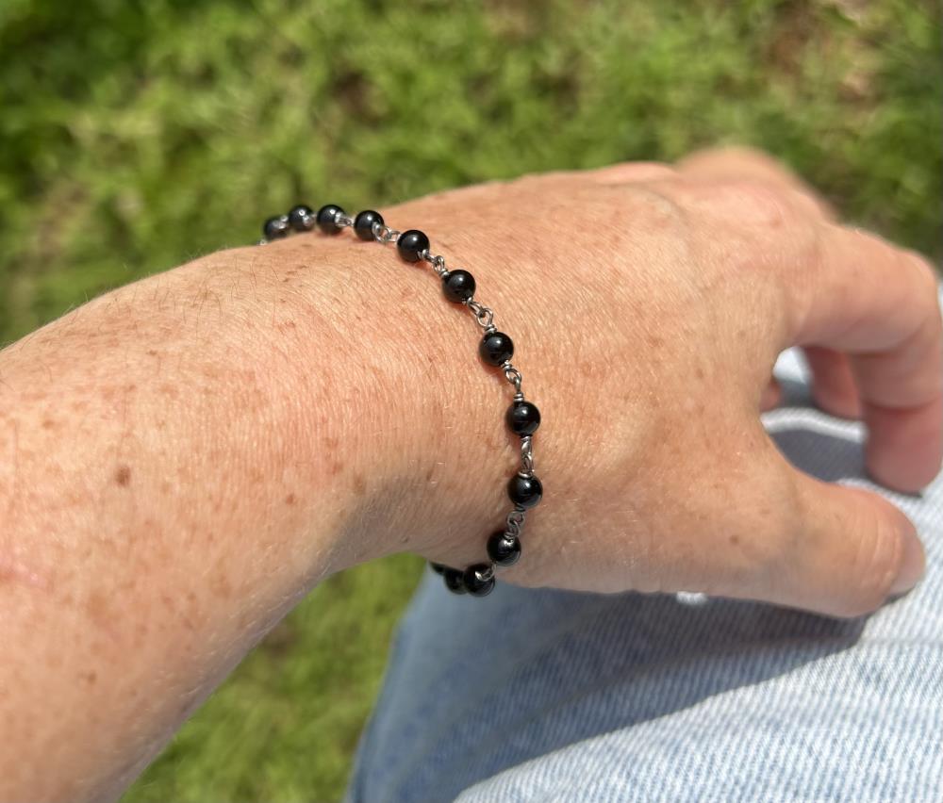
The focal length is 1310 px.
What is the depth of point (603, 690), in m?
0.222
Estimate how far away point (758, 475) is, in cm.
20.1
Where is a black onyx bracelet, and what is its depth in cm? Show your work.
Position in the image: (488, 353)
Endpoints: (367, 209), (520, 554)
Apparent span = sqrt((520 - 367)^2 + (554 - 209)^2) = 377 px
True span ≈ 5.6 cm
Distance from the camera = focal length * true span / apparent span = 1310 * 5.6 / 377 = 19.5 cm
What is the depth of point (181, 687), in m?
0.171
